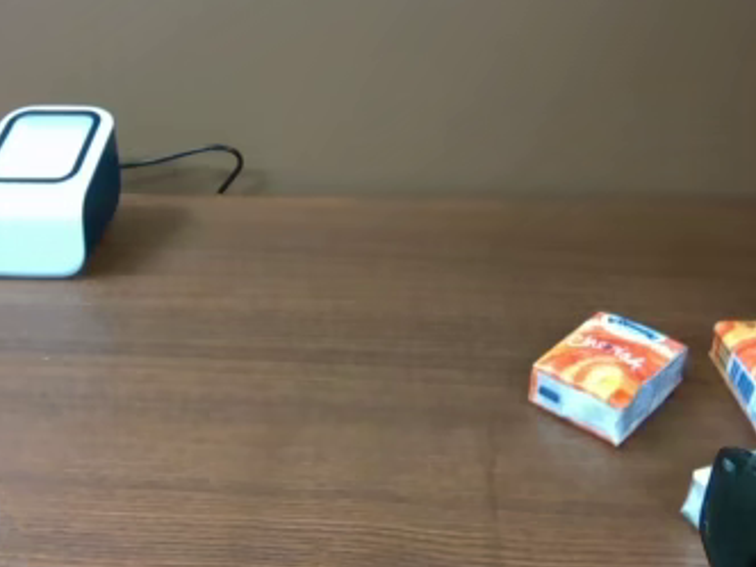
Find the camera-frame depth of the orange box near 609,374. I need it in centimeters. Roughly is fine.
About 37 cm.
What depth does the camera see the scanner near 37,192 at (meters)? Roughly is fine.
0.50 m.
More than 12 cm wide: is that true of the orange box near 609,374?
nope
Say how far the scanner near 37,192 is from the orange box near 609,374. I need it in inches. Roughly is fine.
I get 15 in.
